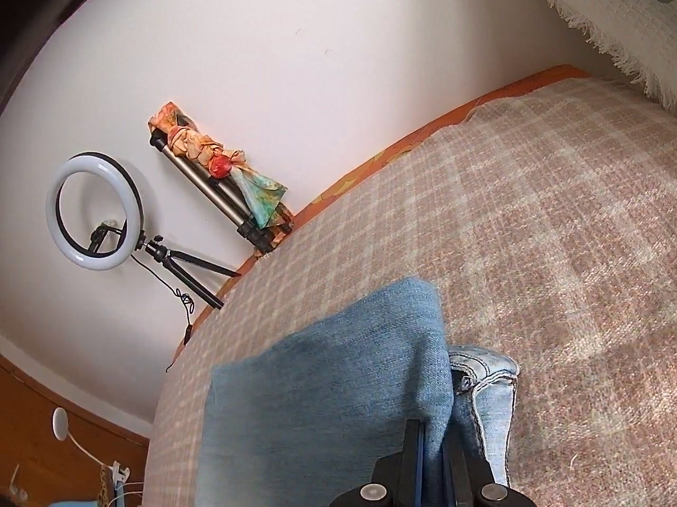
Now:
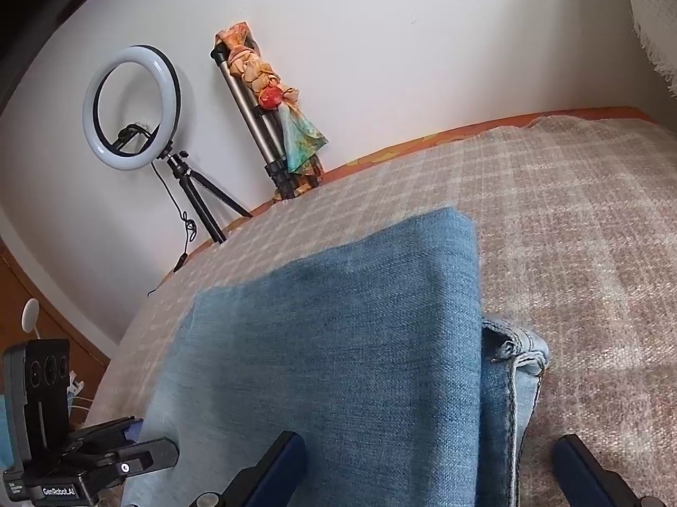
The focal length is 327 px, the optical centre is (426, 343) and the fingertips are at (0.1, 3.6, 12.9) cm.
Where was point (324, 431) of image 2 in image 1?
[354, 473]
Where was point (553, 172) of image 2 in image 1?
[497, 167]
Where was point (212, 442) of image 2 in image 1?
[261, 500]
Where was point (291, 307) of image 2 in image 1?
[298, 377]
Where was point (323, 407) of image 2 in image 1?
[348, 454]
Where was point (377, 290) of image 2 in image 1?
[367, 357]
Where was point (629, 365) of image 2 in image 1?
[591, 353]
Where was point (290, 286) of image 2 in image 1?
[292, 358]
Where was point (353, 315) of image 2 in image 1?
[352, 379]
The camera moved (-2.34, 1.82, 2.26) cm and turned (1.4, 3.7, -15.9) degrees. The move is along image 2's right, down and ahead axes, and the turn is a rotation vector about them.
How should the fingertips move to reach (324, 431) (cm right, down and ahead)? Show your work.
Match in image 1: (354, 473)
Lens distortion: too large to triangulate
Depth by eye ≈ 10.5 cm
Right of the camera ≈ -3.5 cm
Down from the camera ≈ 3.0 cm
From the fingertips = (right, down, depth) - fingertips = (-3.5, 3.0, 10.5) - (0.1, 3.6, 12.9) = (-3.6, -0.6, -2.4) cm
Would the fingertips close on that exact spot? maybe
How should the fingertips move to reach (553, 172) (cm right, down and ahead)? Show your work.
Match in image 1: (497, 167)
Lens distortion: too large to triangulate
Depth by eye ≈ 23.2 cm
Right of the camera ≈ 10.7 cm
Down from the camera ≈ -14.3 cm
From the fingertips = (right, down, depth) - fingertips = (10.7, -14.3, 23.2) - (0.1, 3.6, 12.9) = (10.6, -17.9, 10.3) cm
Would the fingertips close on that exact spot? no
